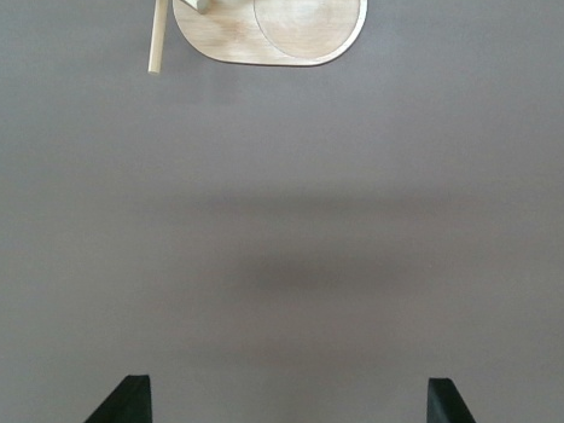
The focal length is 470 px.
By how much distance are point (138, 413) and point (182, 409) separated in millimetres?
570

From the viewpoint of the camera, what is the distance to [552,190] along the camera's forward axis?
540mm

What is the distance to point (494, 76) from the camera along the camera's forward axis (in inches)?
20.28

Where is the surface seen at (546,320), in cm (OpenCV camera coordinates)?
(34.5, 14.3, 58.2)

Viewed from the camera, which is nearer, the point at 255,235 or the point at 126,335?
the point at 255,235

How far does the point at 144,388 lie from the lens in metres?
0.148

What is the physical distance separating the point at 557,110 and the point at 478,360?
0.334 meters

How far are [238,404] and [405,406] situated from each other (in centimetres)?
23.0

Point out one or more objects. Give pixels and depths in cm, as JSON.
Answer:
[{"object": "rack", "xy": [275, 1], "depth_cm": 51.2}]

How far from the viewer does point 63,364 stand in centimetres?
66.3

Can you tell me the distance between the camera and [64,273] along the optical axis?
2.060 ft

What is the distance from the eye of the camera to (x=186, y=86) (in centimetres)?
55.3

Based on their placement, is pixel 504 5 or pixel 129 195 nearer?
pixel 504 5

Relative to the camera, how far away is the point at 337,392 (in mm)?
636

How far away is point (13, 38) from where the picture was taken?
55.9 cm

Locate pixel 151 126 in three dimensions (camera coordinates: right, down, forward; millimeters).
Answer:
(-154, -101, 569)

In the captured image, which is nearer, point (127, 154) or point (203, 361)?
point (127, 154)

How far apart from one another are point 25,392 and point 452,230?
24.42 inches
